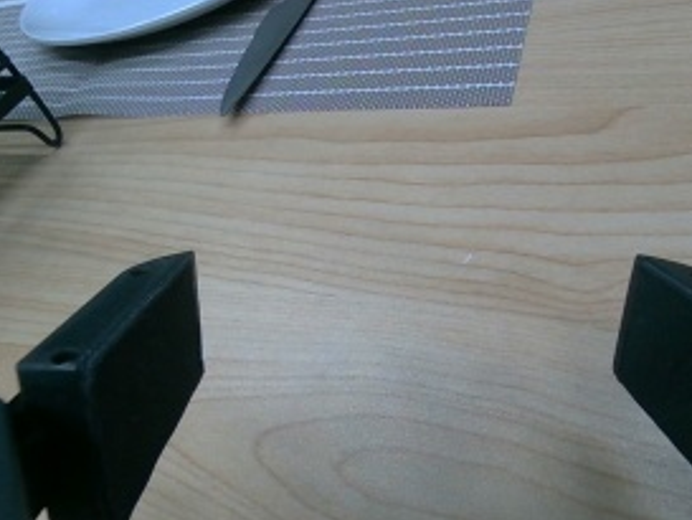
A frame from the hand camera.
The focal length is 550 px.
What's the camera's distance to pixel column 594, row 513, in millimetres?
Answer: 102mm
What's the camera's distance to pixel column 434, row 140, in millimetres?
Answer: 185mm
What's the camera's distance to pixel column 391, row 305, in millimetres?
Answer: 145mm
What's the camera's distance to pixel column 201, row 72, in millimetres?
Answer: 259mm
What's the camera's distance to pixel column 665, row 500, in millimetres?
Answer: 100mm
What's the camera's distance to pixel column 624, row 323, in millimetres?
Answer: 93mm
